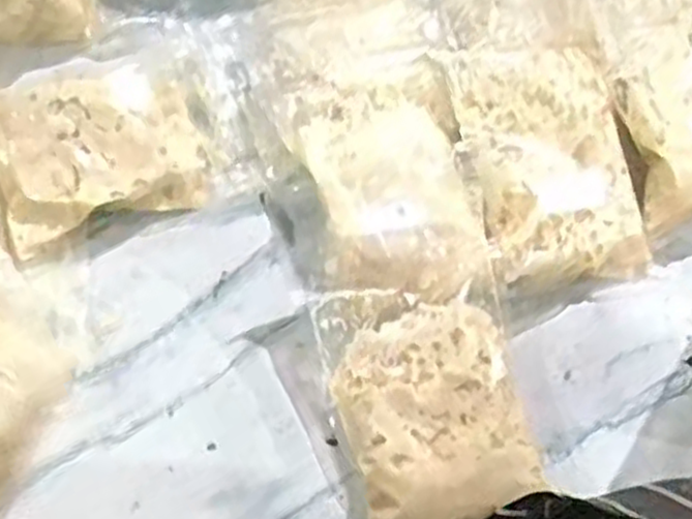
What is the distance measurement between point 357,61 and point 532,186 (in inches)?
6.09

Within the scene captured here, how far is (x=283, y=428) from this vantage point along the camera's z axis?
55.1 centimetres

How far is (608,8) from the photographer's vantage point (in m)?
0.58

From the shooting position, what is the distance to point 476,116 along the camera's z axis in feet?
1.90

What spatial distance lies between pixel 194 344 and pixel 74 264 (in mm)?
104

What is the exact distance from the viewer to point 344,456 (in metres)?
0.54

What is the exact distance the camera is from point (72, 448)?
1.774ft

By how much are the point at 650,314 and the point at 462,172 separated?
167 mm

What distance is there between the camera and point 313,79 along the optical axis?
0.58 m

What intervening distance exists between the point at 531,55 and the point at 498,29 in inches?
1.20

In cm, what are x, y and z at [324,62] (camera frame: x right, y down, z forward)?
(-1.6, -14.2, 58.7)

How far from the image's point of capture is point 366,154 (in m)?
0.57

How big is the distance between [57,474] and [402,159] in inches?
12.36

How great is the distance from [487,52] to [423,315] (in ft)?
0.64

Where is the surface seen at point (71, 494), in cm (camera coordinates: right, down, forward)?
(-18.0, 15.4, 53.4)

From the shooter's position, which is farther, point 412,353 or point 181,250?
point 181,250

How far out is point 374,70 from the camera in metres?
0.58

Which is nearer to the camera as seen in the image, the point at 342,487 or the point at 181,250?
the point at 342,487

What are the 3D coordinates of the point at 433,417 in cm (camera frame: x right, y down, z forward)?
(5.7, 10.1, 52.2)

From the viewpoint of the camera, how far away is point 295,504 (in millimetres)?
535
